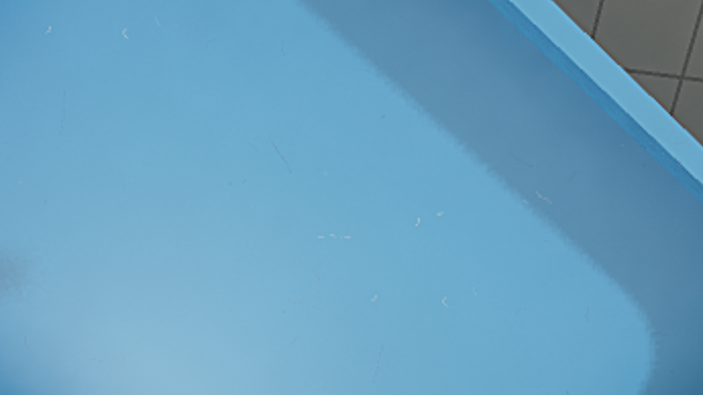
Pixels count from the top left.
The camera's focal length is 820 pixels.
(1) Say the depth of the tray at x=276, y=241. I need it in centimeters.
Solution: 23.0 cm.
(2) Say the depth of the point at x=667, y=55. I need it in centimeters.
Solution: 22.4 cm.
(3) Say the depth of the point at x=298, y=159. I need it in centimeters.
Solution: 22.3 cm.
(4) Say the depth of the point at x=149, y=383. I need it in centimeters.
Solution: 24.3 cm.
(5) Say the depth of the point at x=646, y=23. I need it in centimeters.
Solution: 22.0 cm.
(6) Say the depth of the point at x=206, y=231. I need it in centimeters.
Solution: 22.8 cm.
(7) Along the viewing direction, how far away is the point at x=532, y=316 (centimeters)?
Solution: 24.3 cm.
(8) Any idea how far the tray at x=276, y=241 is from the point at x=157, y=68 (centimeters)?
Solution: 5.8 cm.
